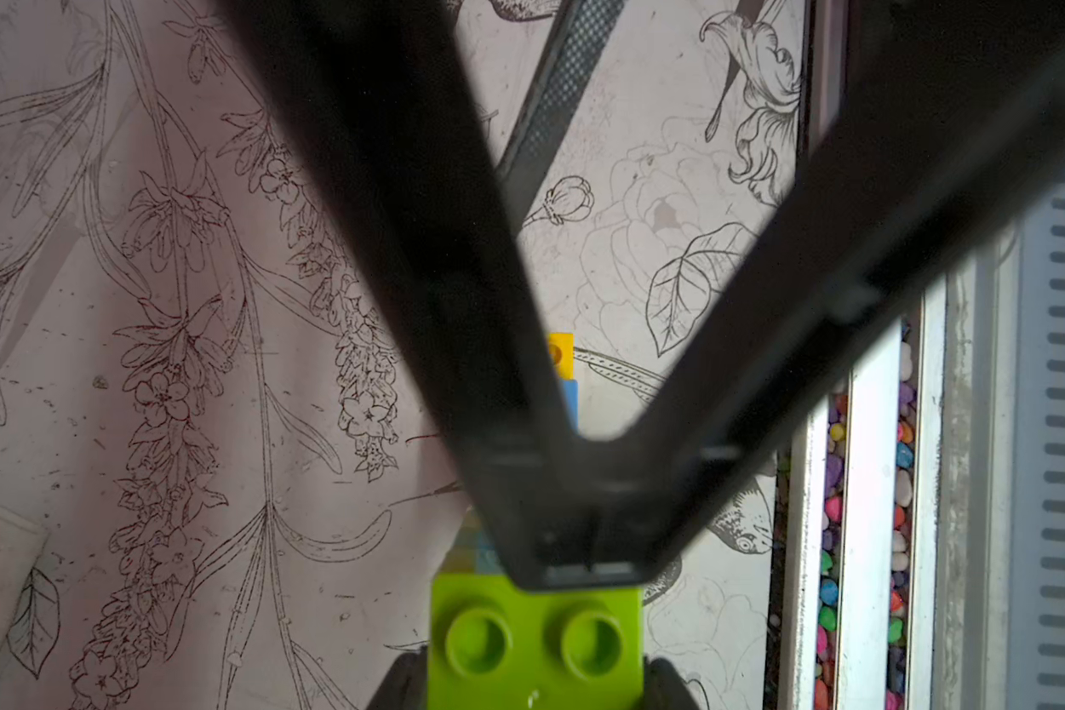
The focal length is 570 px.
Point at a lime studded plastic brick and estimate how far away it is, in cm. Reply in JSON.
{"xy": [531, 660], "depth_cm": 7.9}
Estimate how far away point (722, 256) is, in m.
0.25
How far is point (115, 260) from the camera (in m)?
0.24
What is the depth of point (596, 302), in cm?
24.6
